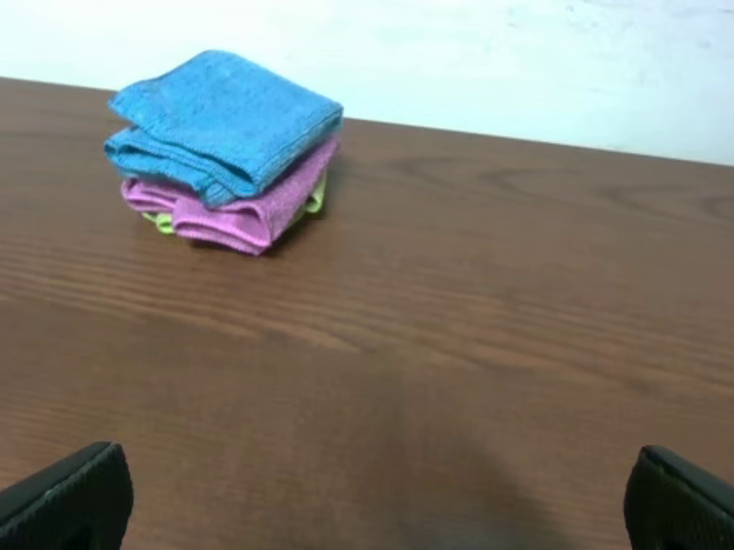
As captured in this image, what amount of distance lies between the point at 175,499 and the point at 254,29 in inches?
19.93

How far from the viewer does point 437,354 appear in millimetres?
331

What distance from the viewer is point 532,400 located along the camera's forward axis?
1.006 ft

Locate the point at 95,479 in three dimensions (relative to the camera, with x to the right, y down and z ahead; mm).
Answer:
(-43, 32, 85)

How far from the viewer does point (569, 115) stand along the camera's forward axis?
0.59m

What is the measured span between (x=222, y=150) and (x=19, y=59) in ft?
1.56

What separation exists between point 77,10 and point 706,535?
28.86 inches

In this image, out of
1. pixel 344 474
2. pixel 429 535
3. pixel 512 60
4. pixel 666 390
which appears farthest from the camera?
pixel 512 60

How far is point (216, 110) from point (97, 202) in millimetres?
136

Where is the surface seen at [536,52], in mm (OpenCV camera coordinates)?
(176, -232, 562)

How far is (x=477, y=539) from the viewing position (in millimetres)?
241

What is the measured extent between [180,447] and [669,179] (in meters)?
0.52

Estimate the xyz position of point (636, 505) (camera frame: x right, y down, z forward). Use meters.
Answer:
(0.046, 0.040, 0.091)

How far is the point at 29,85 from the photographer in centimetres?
62.8

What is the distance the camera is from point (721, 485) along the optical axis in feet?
0.25

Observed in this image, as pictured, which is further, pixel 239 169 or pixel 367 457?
pixel 239 169

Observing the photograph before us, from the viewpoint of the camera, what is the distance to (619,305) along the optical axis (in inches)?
14.92

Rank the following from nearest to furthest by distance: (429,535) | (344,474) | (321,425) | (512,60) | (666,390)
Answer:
(429,535), (344,474), (321,425), (666,390), (512,60)

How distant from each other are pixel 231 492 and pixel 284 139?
0.762ft

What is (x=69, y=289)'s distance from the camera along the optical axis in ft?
1.17

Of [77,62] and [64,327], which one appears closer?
[64,327]

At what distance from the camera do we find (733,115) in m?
0.56

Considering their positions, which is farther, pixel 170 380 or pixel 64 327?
pixel 64 327
